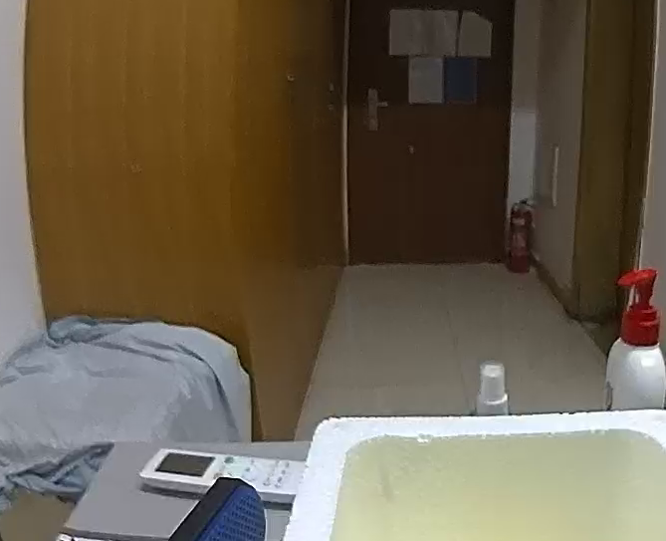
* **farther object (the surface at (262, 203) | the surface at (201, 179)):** surface at (262, 203)
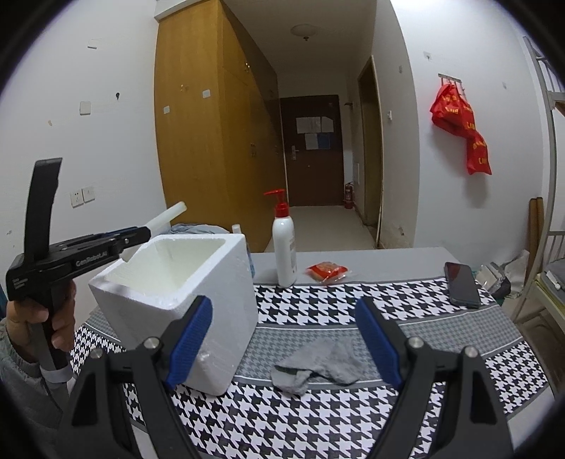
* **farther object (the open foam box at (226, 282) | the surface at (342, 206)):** surface at (342, 206)
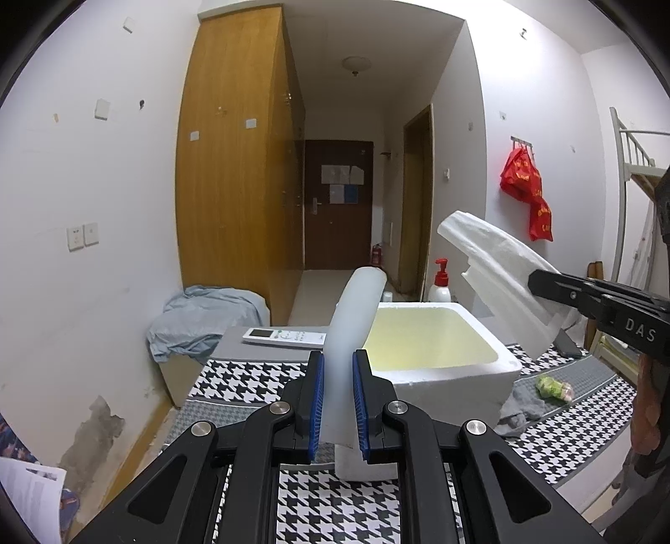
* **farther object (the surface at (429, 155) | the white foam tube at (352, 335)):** surface at (429, 155)
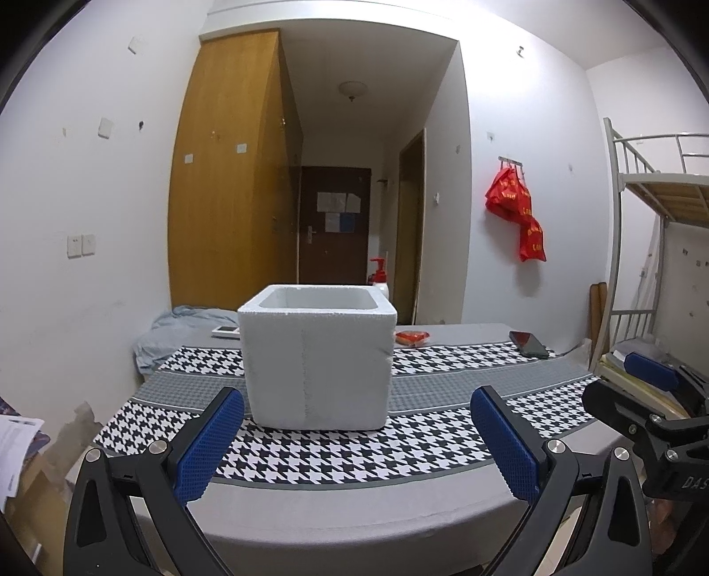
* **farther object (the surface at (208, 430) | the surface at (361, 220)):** surface at (361, 220)
